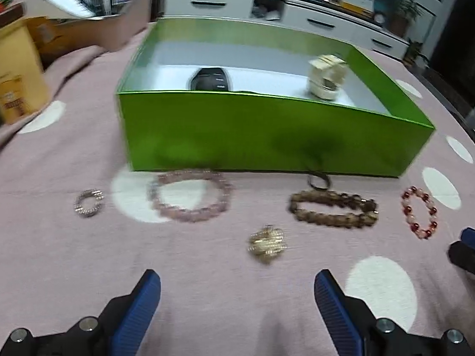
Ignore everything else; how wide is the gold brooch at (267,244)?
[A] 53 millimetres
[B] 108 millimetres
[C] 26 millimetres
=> C
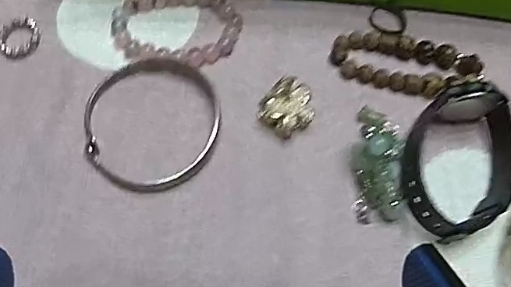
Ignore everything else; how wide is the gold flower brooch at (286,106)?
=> 22 millimetres
